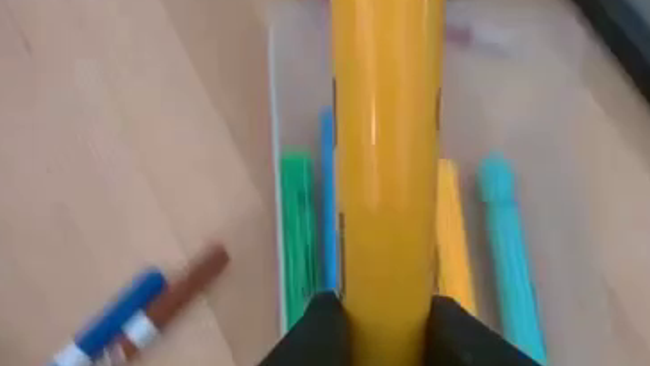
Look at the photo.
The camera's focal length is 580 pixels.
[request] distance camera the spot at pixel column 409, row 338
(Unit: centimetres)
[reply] 9.4 centimeters
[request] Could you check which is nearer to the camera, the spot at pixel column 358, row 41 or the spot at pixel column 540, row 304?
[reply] the spot at pixel column 358, row 41
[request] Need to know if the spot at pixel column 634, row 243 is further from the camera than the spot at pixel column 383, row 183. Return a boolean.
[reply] true
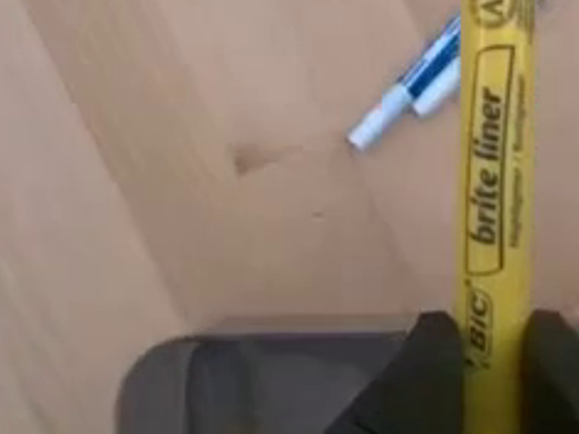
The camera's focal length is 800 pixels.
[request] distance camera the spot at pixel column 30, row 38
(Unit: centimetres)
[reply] 33.4 centimeters
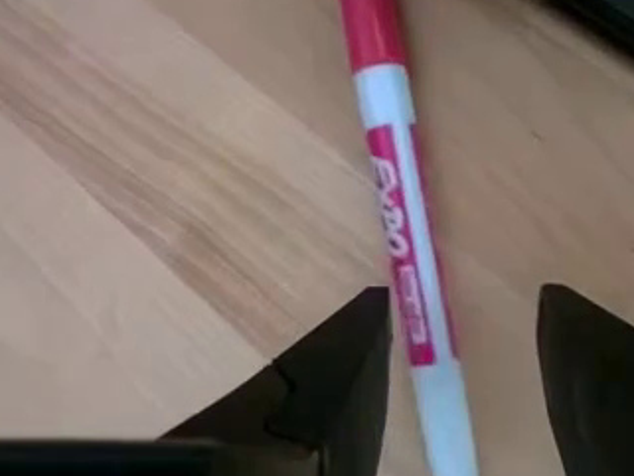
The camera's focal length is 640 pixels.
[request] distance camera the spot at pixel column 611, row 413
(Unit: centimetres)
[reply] 7.4 centimeters
